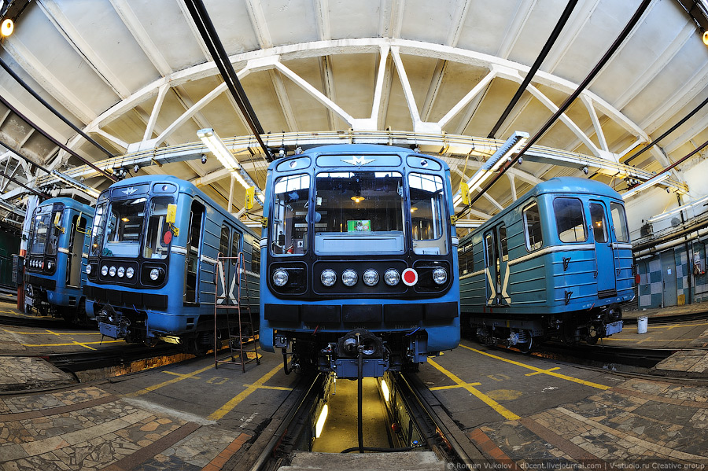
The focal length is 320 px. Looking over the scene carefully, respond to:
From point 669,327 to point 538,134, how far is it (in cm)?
597

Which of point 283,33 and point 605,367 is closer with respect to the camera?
point 605,367

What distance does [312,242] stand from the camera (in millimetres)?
3646

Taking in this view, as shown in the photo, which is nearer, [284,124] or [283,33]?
[283,33]

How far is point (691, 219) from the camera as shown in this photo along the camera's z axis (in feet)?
32.9

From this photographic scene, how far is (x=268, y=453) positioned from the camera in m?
2.58

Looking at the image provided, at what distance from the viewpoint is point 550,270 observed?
5.63 m

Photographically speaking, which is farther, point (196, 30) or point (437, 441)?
point (196, 30)

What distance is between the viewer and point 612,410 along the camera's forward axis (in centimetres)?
316

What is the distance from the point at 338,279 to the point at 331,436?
2.63 metres

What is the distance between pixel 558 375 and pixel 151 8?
13596 mm

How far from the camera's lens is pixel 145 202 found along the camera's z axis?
5.75 m

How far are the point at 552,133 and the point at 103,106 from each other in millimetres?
16929

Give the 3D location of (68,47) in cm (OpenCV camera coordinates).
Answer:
(-879, -580, 975)

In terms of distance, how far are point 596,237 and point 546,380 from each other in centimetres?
301

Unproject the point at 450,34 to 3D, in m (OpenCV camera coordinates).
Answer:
(3.08, -6.40, 10.09)

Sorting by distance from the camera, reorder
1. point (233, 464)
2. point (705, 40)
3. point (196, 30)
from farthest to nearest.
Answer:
point (196, 30)
point (705, 40)
point (233, 464)

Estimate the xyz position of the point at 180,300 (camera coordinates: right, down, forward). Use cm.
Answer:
(-300, 113, 546)

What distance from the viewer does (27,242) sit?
9.39 m

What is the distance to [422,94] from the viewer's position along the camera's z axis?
12.2 meters

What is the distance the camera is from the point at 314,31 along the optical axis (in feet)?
33.7

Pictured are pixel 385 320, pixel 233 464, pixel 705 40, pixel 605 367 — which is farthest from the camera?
pixel 705 40

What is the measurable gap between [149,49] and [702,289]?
1922cm
